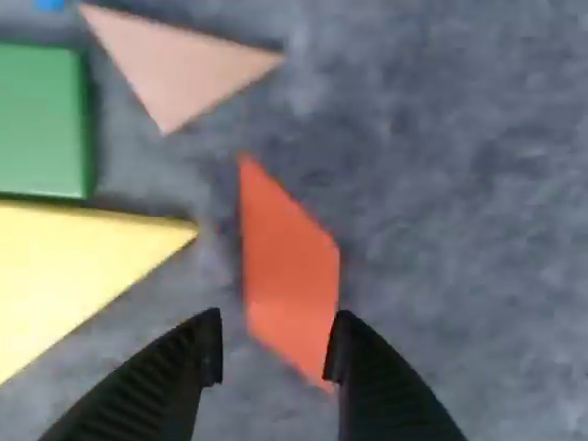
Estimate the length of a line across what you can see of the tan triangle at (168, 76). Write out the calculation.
Real span: about 2.3 cm
Edges: (156, 125), (182, 28)
Apparent span = sqrt((182 - 156)^2 + (125 - 28)^2) = 100 px
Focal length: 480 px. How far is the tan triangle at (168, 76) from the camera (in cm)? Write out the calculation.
Distance = focal length * real span / apparent span = 480 * 2.3 / 100 = 11.0 cm
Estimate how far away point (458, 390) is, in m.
0.157
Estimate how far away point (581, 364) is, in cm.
15.3
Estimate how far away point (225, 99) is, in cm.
12.6
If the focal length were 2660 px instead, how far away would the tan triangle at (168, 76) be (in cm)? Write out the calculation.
Distance = focal length * real span / apparent span = 2660 * 2.3 / 100 = 61.2 cm
